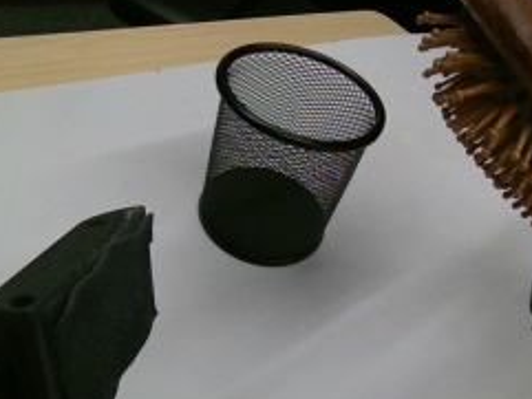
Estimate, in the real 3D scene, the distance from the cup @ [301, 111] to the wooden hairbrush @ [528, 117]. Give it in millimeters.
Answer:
168 millimeters.
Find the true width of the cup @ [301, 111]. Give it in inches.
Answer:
3.0 inches.
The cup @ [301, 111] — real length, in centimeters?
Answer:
12.8 centimeters.
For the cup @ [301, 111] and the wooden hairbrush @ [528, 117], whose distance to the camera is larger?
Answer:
The cup.
